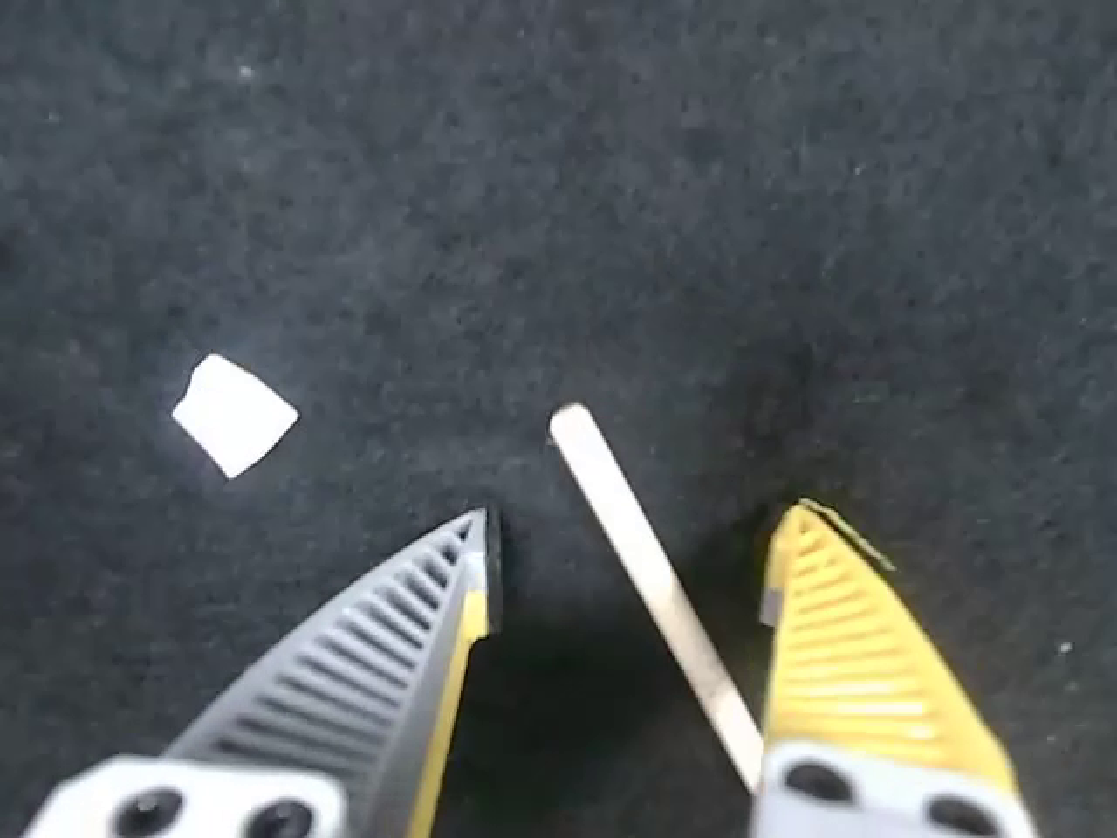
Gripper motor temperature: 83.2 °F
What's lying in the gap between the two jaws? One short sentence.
A long, thin, pale stick is lying between the two jaws.
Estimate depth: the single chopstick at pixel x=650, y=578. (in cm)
12.1 cm
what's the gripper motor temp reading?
83.2 °F
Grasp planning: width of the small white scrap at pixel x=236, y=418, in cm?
1.5 cm
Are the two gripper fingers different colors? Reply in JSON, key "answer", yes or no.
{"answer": "yes"}
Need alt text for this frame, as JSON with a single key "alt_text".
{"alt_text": "A gray gripper finger and a yellow one over a dark surface with a pale thin stick and a small white scrap on it"}
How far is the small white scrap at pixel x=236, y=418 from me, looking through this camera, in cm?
11.1 cm
